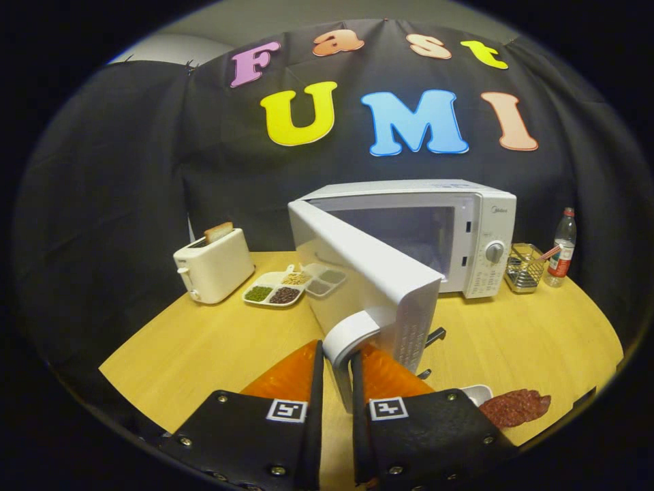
Operator: Tell me how far it is between the wooden table at (201, 348) and the white microwave at (475, 232).
a) 104.7 cm b) 195.8 cm c) 56.0 cm
Robot: c
Operator: Please tell me whether the wooden table at (201, 348) or the white toaster at (213, 270) is farther from the camera.
a) the white toaster b) the wooden table
Robot: a
Operator: Determine whether the surface at (287, 173) or the white microwave at (475, 232) is closer to the camera.
a) the surface at (287, 173) b) the white microwave at (475, 232)
Robot: b
Operator: Depth check: which is nearer the camera, the surface at (281, 326) or the surface at (159, 307)?
a) the surface at (281, 326) b) the surface at (159, 307)
Robot: a
Operator: Compare the depth of the small white dish at (478, 393) and the surface at (351, 164); which is closer to the camera?
a) the surface at (351, 164) b) the small white dish at (478, 393)
Robot: b
Operator: Tell me which of the surface at (497, 121) and the surface at (265, 157) sits nearer to the lens.
a) the surface at (497, 121) b) the surface at (265, 157)
Robot: a
Operator: What's the range from the camera to the surface at (299, 266)?
a) 97.0 cm b) 66.1 cm
Robot: b
Operator: If I drew a straight line from the surface at (159, 307) to the small white dish at (478, 393), how long would it be?
a) 225.0 cm b) 104.1 cm
Robot: b
